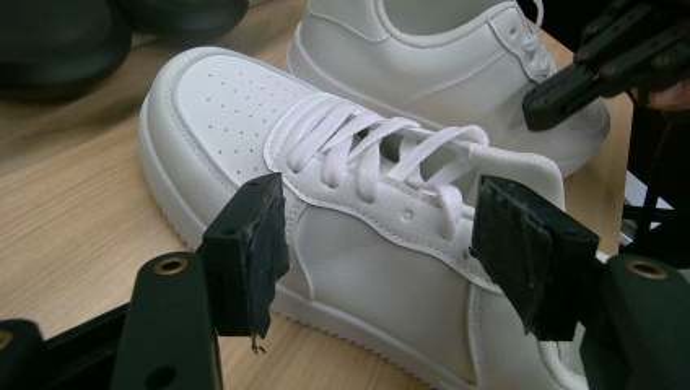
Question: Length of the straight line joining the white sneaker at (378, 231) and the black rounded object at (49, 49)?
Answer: Just about 17.6 centimetres.

